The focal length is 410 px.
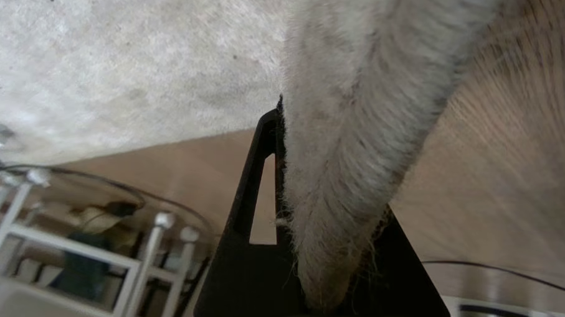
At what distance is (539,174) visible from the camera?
438 mm

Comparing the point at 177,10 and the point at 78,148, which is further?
the point at 78,148

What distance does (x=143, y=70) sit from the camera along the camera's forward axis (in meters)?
0.42

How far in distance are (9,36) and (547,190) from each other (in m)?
0.62

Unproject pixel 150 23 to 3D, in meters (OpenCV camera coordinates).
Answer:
(-0.115, -0.118, 0.341)

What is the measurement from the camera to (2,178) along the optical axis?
1103 millimetres

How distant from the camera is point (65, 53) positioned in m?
0.42

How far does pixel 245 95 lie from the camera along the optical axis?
42.0cm

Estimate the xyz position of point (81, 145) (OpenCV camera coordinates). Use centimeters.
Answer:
(-36.7, -2.4, 71.7)

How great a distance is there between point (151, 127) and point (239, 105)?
0.594ft

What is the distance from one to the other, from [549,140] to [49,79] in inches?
21.95

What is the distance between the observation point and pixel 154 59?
0.39m

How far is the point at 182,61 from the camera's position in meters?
0.39

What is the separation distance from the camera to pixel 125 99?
494mm

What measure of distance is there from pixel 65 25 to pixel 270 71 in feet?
0.67

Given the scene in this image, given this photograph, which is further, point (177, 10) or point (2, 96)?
point (2, 96)

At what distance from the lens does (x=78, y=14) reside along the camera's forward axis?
0.35 m

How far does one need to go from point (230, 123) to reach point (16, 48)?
0.843 feet

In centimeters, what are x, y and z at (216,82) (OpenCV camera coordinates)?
(-6.8, -7.7, 40.9)

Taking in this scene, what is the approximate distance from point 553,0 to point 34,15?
421mm
